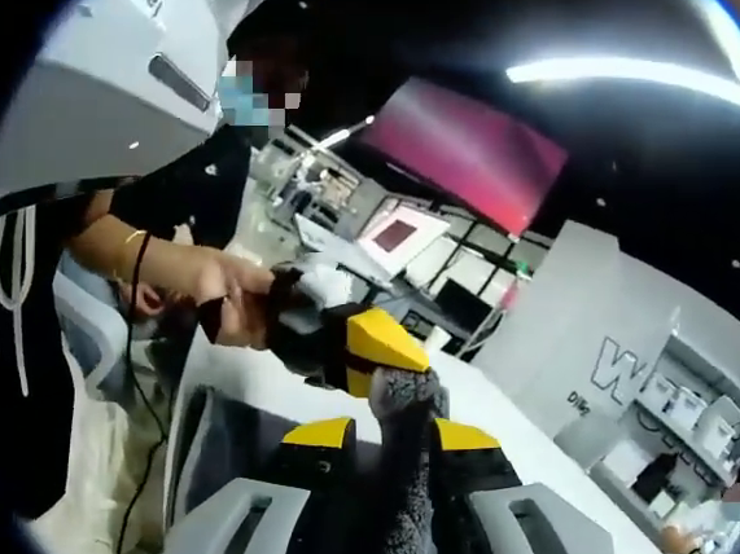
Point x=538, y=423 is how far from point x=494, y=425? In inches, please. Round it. 91 inches
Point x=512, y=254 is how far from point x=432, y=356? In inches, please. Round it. 142 inches
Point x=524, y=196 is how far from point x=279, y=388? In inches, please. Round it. 30 inches
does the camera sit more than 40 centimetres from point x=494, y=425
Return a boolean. true
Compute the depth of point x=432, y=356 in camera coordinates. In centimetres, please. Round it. 91 centimetres
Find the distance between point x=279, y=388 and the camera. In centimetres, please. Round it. 29 centimetres
